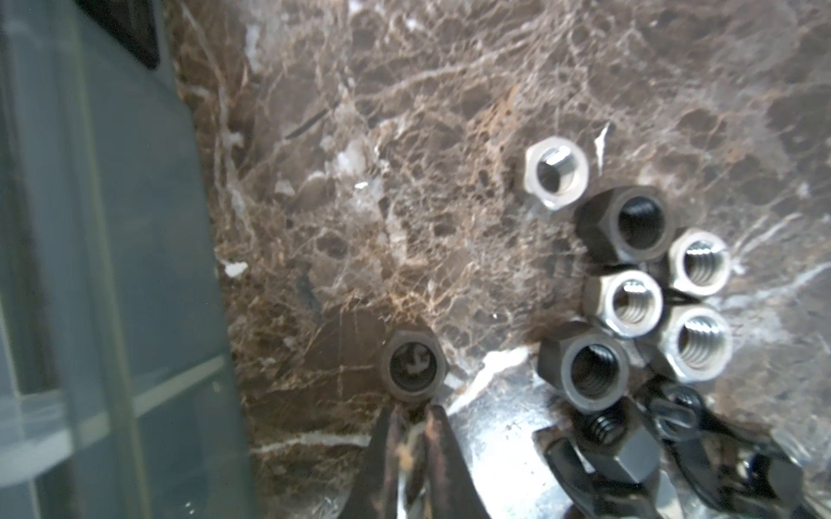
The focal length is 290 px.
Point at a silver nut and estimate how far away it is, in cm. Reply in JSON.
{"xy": [621, 296], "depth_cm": 10.3}
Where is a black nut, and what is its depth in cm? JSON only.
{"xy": [624, 219], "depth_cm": 10.3}
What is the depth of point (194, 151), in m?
0.092
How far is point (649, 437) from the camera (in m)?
0.086
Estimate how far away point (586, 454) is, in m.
0.093
